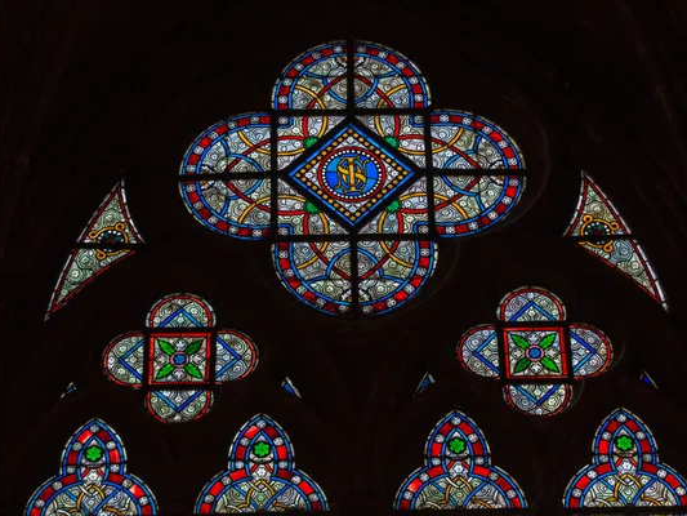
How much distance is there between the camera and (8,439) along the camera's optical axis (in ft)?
54.0

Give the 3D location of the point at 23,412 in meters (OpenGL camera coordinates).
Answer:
(-2.50, -1.21, -16.67)

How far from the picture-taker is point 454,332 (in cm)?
1715

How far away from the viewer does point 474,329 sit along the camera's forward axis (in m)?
17.2

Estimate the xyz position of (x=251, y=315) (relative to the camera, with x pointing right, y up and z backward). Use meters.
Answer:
(-0.74, -0.46, -17.22)

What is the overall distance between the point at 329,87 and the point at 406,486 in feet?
12.9

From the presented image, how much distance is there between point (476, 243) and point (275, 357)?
196cm

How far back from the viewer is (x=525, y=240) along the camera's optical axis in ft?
57.4

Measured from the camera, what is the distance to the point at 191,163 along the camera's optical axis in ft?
59.7

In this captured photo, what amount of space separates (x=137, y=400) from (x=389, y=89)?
372 centimetres

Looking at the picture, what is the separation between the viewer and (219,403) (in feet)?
55.0

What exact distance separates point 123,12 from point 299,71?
1814mm

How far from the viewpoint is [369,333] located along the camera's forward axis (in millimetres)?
17046

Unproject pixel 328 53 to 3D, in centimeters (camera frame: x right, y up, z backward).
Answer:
(-14, 180, -1875)

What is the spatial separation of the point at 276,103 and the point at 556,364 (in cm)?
348

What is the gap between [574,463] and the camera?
16509 mm

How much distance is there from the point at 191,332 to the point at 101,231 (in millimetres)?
1239

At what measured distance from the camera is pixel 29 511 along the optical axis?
53.9 feet
